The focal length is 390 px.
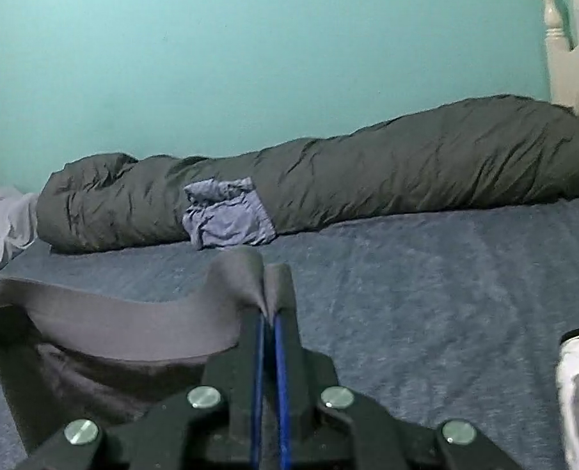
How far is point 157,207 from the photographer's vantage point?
40.92 inches

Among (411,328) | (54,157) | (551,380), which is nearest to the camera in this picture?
(551,380)

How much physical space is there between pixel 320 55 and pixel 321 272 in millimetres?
699

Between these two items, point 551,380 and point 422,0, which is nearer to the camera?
point 551,380

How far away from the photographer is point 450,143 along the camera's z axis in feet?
2.875

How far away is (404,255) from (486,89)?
26.38 inches

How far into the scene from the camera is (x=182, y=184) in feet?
3.518

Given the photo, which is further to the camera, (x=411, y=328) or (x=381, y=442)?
(x=411, y=328)

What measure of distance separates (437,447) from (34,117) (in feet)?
6.172

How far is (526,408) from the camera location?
16.42 inches

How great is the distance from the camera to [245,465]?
6.6 cm

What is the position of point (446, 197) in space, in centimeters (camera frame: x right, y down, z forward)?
(36.6, -8.5, 86.8)

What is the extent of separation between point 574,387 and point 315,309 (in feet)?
1.578

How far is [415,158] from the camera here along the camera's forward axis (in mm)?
898

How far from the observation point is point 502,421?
41.7cm

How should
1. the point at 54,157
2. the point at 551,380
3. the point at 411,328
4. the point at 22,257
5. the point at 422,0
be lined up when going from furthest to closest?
the point at 54,157, the point at 22,257, the point at 422,0, the point at 411,328, the point at 551,380

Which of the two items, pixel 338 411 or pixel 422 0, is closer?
pixel 338 411

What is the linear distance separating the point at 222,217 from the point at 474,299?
0.624 meters

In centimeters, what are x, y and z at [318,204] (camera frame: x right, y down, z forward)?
(7.1, -7.2, 95.7)

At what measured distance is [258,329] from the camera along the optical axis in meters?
0.112

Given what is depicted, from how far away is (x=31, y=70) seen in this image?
4.354 feet

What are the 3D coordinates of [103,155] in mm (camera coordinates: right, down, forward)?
(-658, -282, 1278)

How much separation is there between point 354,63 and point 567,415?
1087 millimetres
